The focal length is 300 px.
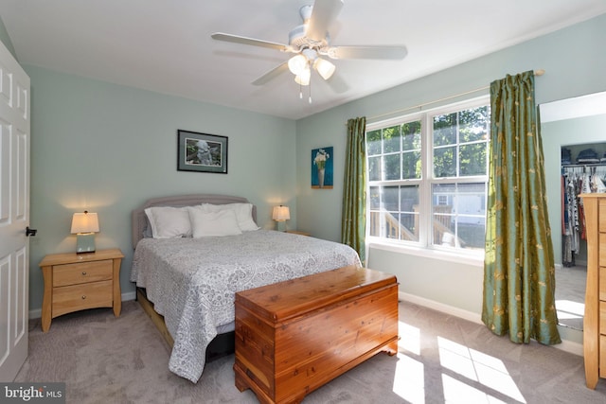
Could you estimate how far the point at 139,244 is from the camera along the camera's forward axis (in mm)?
3219

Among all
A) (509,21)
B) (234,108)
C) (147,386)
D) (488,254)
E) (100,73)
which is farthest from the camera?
(234,108)

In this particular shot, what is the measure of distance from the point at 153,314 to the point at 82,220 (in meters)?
1.21

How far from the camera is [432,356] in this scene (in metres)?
2.23

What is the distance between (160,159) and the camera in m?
3.75

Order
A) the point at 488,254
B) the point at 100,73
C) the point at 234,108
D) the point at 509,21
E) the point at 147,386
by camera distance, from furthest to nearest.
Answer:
1. the point at 234,108
2. the point at 100,73
3. the point at 488,254
4. the point at 509,21
5. the point at 147,386

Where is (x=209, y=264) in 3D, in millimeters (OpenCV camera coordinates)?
(-636, 426, 2029)

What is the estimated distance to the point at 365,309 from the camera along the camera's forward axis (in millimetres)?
2025

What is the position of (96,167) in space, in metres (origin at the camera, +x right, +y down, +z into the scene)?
(-2.32, -0.38, 3.33)

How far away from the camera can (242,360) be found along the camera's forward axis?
1817mm

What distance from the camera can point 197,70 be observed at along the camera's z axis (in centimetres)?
306

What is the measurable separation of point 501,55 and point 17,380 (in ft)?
14.4

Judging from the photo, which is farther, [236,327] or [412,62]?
[412,62]

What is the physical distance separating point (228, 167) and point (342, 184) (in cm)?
165

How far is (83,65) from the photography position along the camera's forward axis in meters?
2.97

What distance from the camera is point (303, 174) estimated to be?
15.9ft

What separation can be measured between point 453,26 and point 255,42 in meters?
1.55

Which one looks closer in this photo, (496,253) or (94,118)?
(496,253)

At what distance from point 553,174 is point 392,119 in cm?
170

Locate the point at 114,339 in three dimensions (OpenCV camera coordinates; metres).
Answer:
(-1.59, 1.15, 2.50)

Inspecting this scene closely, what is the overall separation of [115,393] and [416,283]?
2.85 m

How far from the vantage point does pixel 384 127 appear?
3707 mm

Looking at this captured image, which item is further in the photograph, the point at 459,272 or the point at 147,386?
the point at 459,272
